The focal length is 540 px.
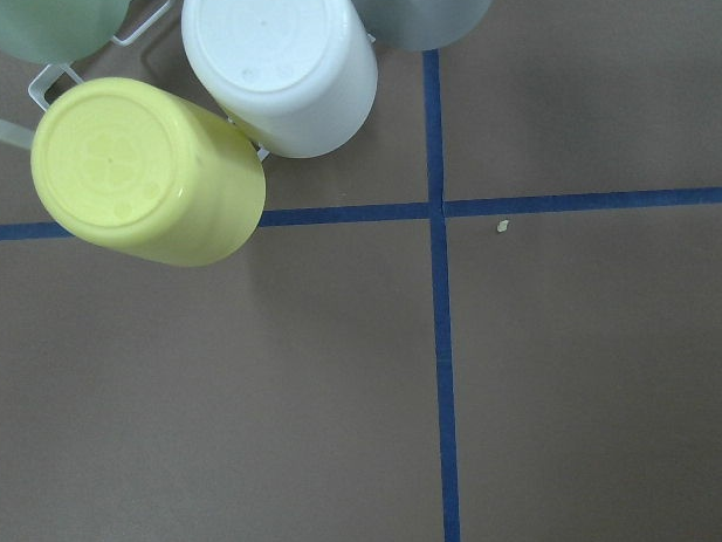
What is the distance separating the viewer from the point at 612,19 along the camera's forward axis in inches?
12.90

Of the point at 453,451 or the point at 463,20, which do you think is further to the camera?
the point at 453,451

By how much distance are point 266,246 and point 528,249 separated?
0.160m

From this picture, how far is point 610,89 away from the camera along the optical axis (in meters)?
0.329

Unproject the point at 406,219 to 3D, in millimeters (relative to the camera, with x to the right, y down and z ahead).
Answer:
(28, -32, 334)

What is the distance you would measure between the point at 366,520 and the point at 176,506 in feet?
0.395

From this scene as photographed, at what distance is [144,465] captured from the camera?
0.341m

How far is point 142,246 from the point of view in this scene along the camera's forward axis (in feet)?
0.619

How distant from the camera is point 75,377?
34.0cm

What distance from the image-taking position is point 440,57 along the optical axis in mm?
331

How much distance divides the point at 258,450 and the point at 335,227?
0.482 ft

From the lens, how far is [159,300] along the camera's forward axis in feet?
1.109

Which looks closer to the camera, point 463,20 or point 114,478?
point 463,20

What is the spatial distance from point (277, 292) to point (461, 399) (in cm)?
13.1

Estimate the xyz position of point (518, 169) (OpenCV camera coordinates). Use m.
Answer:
(0.096, -0.062, 0.331)

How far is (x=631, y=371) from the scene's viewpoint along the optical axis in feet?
1.089

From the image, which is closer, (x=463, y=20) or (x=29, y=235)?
(x=463, y=20)

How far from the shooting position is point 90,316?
33.9cm

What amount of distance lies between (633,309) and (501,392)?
0.095 metres

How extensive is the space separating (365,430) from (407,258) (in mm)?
110

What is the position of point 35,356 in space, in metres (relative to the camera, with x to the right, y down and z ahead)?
(-0.205, 0.054, 0.341)
